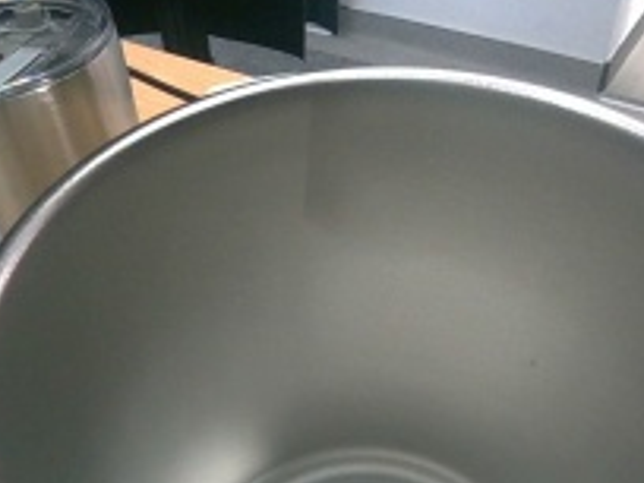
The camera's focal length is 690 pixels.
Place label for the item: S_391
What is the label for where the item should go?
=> S_391
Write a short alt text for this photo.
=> A close view into a grey, round, open metal container, with part of a wooden surface behind it.
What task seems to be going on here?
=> The camera seems to be held close over an open metal container, perhaps to look inside it or reach for it.
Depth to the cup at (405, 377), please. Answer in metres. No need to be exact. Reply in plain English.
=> From the lens, the cup at (405, 377) is about 0.12 m away.
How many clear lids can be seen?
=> One clear lid can be seen, at the upper left.
